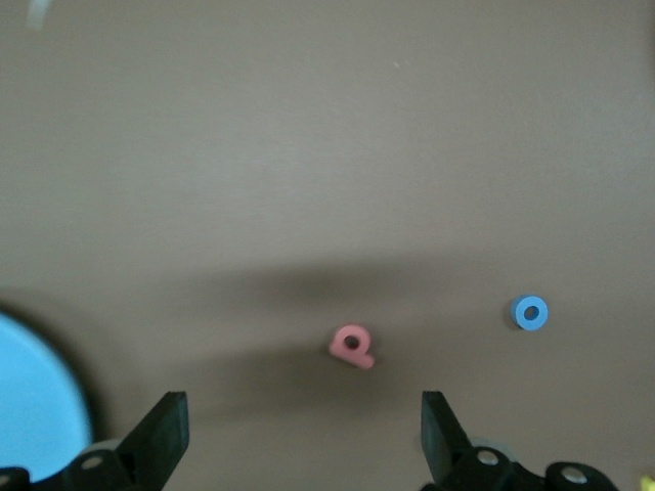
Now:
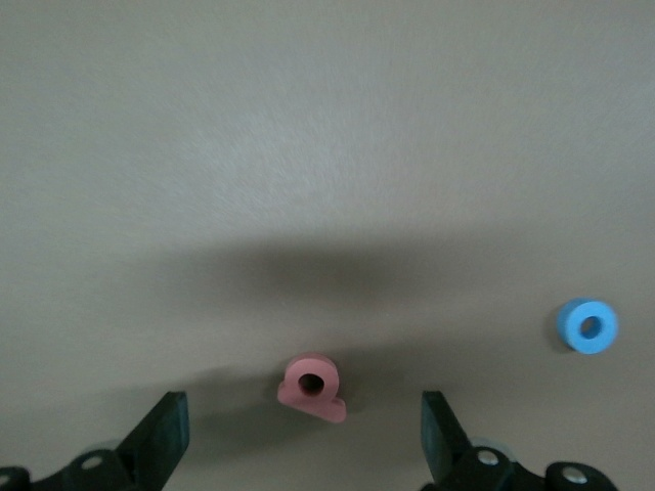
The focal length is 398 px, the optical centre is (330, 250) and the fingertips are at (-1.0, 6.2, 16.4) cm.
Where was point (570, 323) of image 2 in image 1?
[518, 311]
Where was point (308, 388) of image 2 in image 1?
[350, 345]
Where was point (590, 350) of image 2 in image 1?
[532, 328]
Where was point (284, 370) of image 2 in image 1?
[334, 333]
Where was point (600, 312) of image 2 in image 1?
[537, 303]
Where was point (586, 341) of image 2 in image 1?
[529, 322]
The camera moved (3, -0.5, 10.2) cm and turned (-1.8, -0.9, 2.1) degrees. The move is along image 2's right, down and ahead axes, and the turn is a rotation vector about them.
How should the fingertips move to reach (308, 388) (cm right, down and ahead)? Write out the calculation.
Match in image 1: (350, 345)
Lens distortion: small
Corrected for the turn = (350, 345) rotated by (1.8, 0.9, -2.1) degrees = (359, 331)
Shift in y = 331 - 388 = -57 px
Pixels from centre = 331 - 250 = 81 px
Depth = (focal length * move down - pixels from centre * move ahead) / shift = (398 * (-0.5) - 81 * 10.2) / (-57) = (-199 - 826.2) / (-57) = -1025.2 / (-57) = 18.0 cm
Right of the camera = (x - centre x) * depth / focal length = (308 - 330) * 18.0 / 398 = -1.0 cm
Down from the camera = (y - centre y) * depth / focal length = (388 - 250) * 18.0 / 398 = 6.2 cm
Offset = (right, down, depth) - fingertips = (-1.0, 6.2, 18.0) - (-1.0, 6.2, 16.4) = (0.0, 0.0, 1.6) cm
Would closing now pinch that exact spot? maybe
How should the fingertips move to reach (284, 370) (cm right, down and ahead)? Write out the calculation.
Match in image 1: (334, 333)
Lens distortion: small
Corrected for the turn = (334, 333) rotated by (1.8, 0.9, -2.1) degrees = (343, 320)
Shift in x = 343 - 284 = 59 px
Pixels from centre = 343 - 330 = 13 px
Depth = (focal length * move right - pixels from centre * move ahead) / shift = (398 * 3 - 13 * 10.2) / 59 = (1194 - 132.6) / 59 = 1061.4 / 59 = 18.0 cm
Right of the camera = (x - centre x) * depth / focal length = (284 - 330) * 18.0 / 398 = -2.1 cm
Down from the camera = (y - centre y) * depth / focal length = (370 - 250) * 18.0 / 398 = 5.4 cm
Offset = (right, down, depth) - fingertips = (-2.1, 5.4, 18.0) - (-1.0, 6.2, 16.4) = (-1.1, -0.8, 1.6) cm
Would closing now pinch that exact spot? no
